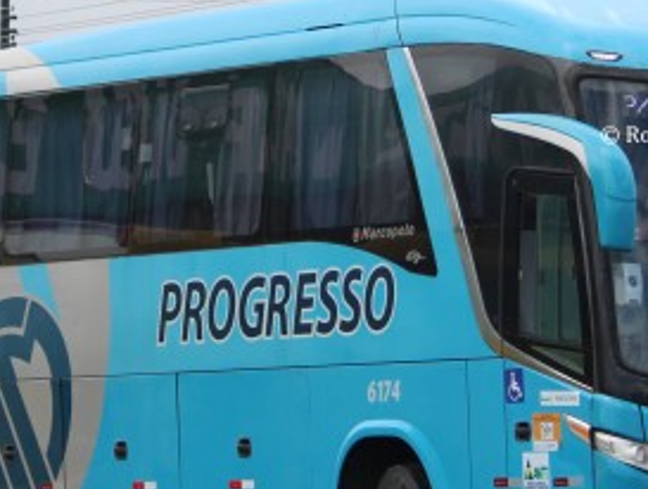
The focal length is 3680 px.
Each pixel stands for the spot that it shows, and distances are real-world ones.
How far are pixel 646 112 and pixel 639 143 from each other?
0.20 meters

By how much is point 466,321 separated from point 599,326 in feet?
3.33

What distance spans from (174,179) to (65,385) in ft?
6.91

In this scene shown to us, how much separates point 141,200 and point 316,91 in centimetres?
216

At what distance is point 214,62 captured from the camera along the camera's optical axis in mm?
24585

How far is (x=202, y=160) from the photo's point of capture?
80.5 feet

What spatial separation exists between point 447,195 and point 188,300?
3173mm

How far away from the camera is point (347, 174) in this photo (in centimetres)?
2306

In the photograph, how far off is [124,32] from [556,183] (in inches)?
205

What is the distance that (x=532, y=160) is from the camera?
21.7 meters

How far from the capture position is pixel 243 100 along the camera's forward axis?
2422 cm

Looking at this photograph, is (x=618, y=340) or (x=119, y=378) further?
(x=119, y=378)

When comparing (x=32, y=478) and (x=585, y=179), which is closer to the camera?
(x=585, y=179)

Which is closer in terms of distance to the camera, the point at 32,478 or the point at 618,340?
the point at 618,340

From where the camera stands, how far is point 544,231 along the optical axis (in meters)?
21.7

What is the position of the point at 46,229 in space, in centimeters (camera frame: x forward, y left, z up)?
(2617, 198, 11)

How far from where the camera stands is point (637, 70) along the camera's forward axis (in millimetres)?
21941

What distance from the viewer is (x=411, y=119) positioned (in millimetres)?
22457

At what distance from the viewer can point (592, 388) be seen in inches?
841

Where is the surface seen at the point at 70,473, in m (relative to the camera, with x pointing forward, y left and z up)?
(26.13, 1.81, -1.63)

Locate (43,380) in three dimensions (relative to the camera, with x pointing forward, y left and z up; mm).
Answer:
(26373, 2009, -979)
